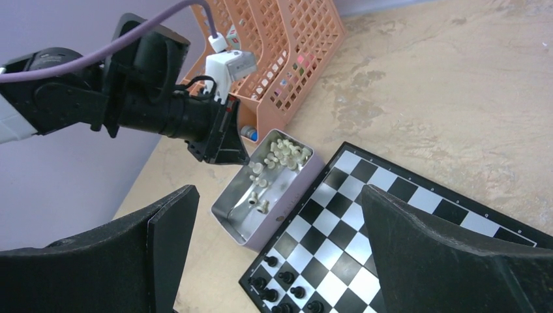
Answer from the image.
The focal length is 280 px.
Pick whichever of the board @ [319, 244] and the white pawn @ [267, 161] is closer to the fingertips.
the board
